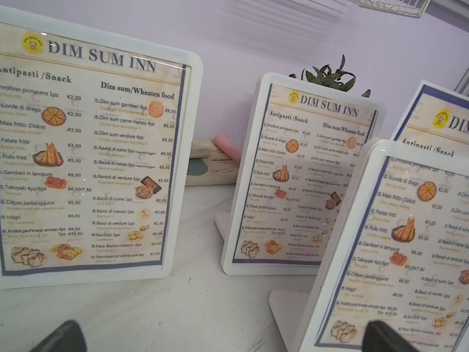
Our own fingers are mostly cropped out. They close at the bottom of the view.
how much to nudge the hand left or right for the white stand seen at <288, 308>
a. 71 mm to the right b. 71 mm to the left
a
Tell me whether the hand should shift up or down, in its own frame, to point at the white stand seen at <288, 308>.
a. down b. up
a
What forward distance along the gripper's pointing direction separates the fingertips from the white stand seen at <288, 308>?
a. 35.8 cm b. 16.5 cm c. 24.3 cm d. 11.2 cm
b
